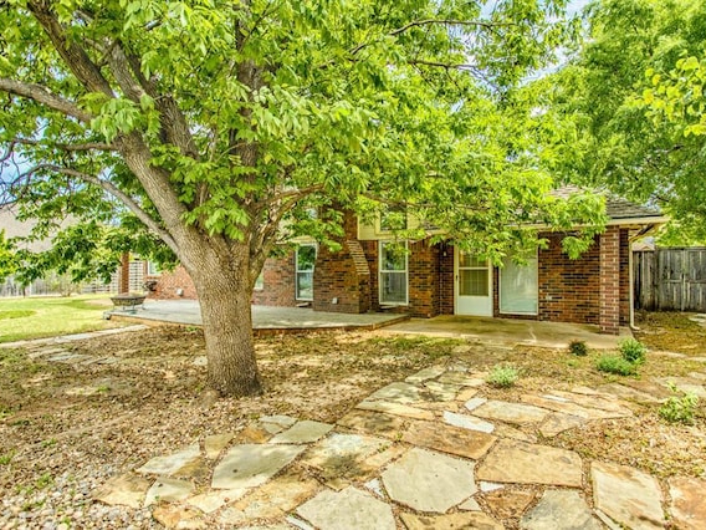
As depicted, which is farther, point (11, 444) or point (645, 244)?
point (645, 244)

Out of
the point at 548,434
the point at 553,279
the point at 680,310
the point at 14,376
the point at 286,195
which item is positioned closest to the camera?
the point at 548,434

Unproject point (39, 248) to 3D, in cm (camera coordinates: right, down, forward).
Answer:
(-1974, -106, 2768)

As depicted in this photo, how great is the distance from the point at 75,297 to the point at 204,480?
69.8 feet

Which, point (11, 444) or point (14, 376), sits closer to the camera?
point (11, 444)

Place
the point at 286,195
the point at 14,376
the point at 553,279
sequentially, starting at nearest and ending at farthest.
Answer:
the point at 286,195, the point at 14,376, the point at 553,279

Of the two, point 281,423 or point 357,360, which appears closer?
point 281,423

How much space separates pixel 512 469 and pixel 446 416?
3.43 ft

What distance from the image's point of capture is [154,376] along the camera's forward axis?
6.17 meters

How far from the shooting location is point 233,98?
358cm

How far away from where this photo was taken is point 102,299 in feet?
64.9

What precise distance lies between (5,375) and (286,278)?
28.4ft

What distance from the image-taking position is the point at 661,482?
2977 millimetres

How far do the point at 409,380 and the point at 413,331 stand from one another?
395cm

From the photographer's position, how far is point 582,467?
317 centimetres

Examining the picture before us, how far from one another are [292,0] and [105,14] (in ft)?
5.94

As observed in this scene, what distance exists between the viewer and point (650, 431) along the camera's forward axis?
377cm

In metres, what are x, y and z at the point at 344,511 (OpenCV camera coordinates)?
(-0.05, 1.52, 2.68)

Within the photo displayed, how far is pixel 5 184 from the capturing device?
548 cm

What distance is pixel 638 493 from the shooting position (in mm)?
2836

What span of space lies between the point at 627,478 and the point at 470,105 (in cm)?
463

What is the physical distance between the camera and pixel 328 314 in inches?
480

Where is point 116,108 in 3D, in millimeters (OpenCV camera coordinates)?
(-1751, -1154, 3247)
